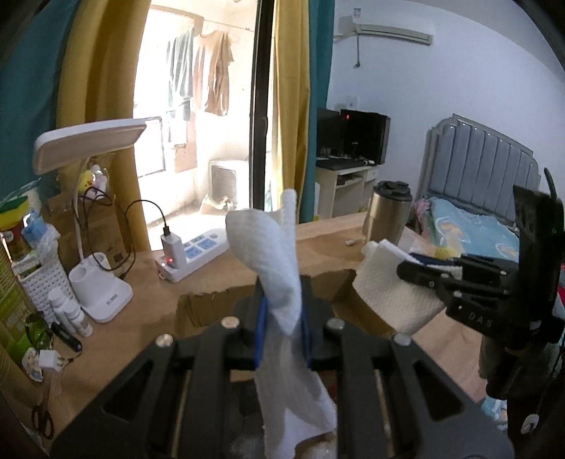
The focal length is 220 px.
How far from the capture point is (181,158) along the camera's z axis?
213.0 cm

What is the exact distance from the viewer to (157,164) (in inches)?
77.04

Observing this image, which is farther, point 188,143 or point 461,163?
point 188,143

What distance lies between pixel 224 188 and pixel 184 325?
2.349 meters

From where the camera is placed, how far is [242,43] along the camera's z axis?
1250 millimetres

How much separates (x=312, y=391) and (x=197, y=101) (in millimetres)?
1761

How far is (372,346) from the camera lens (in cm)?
6.8

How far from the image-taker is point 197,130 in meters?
2.107

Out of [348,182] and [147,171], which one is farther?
[147,171]

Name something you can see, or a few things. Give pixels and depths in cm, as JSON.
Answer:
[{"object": "white cloth", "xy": [279, 268], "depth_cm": 10.3}, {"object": "lamp", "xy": [102, 300], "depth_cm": 27.1}]

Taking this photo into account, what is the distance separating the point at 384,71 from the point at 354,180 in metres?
1.271

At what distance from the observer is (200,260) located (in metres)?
0.410

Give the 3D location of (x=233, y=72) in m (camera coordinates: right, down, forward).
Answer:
(-0.363, -1.184, 1.312)

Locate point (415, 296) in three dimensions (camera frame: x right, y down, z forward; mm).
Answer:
(121, 61, 161)

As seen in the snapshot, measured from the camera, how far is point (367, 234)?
0.457 m

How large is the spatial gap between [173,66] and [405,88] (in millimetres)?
2018

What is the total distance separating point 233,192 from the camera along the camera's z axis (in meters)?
2.413

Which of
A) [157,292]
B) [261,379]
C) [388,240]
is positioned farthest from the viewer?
[388,240]
